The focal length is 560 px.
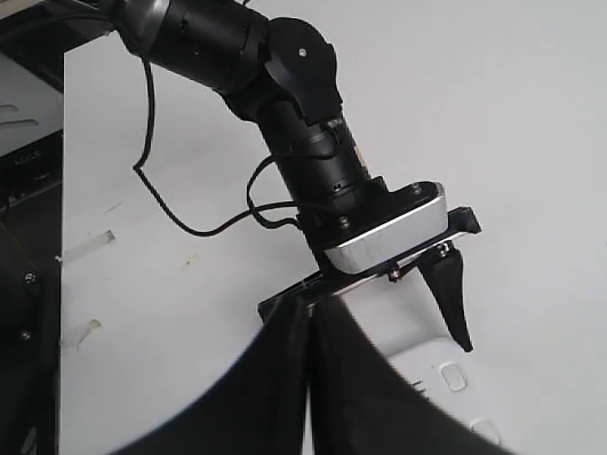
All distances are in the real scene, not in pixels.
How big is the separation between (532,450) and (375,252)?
181mm

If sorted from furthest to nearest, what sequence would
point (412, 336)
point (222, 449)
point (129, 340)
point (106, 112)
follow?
point (106, 112) → point (129, 340) → point (412, 336) → point (222, 449)

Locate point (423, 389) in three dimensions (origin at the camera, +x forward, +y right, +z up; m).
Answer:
(0.391, 0.082, -0.110)

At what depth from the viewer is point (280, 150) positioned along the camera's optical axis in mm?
370

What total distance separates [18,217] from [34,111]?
0.410m

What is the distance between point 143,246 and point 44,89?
4.967ft

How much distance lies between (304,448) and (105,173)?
64.6cm

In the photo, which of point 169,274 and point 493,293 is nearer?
point 493,293

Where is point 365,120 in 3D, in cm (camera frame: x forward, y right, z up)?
(61.4, 6.8, 11.7)

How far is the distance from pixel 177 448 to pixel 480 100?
1.889 feet

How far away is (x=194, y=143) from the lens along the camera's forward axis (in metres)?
0.679

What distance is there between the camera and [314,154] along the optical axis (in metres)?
0.358

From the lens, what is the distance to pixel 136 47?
32.9 cm

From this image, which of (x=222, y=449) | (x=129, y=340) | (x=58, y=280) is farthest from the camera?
(x=58, y=280)

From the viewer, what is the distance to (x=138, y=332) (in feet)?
1.746

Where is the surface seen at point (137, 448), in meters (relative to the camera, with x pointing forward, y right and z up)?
(0.062, -0.018, -0.024)

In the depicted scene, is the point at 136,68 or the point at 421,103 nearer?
the point at 421,103

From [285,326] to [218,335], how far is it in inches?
16.35

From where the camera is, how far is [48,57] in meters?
1.793

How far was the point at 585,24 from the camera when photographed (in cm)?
60.1

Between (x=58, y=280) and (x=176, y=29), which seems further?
(x=58, y=280)

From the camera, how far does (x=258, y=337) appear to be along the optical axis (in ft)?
0.317

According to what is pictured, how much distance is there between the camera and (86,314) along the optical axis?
1.853 ft
